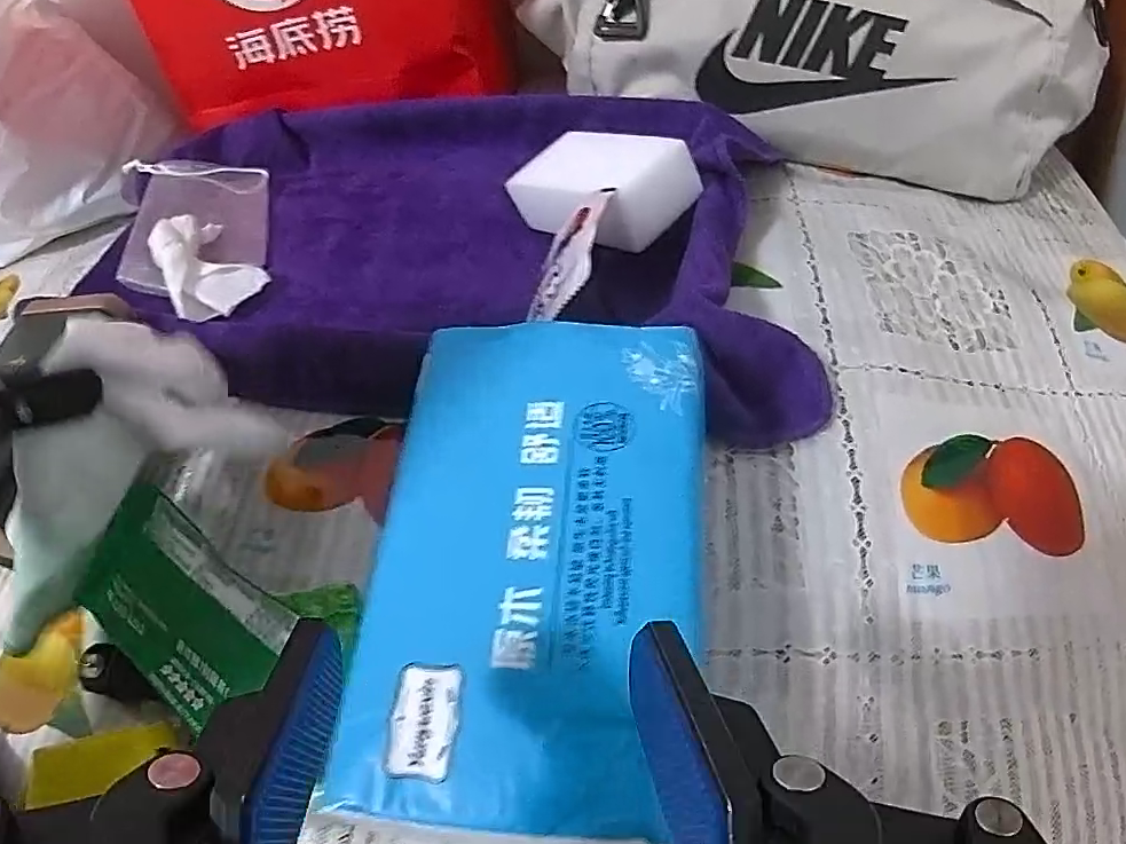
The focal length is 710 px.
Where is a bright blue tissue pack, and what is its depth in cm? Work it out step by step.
Position in the image: (543, 507)
Edges: (378, 548), (699, 608)
Size in pixels = √((699 − 378)² + (608 − 548)²) = 327 px
Actual size ≈ 8.4 cm
Depth = focal length × actual size ÷ size in pixels = 710 × 8.4 ÷ 327 = 18.2 cm
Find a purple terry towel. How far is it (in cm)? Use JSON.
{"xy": [398, 234], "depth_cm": 35.9}
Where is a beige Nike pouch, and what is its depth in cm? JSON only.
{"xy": [887, 26], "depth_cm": 27.1}
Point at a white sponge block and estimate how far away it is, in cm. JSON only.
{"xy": [652, 176], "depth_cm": 27.3}
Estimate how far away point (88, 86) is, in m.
0.391
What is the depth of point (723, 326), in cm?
23.8
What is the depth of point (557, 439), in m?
0.191
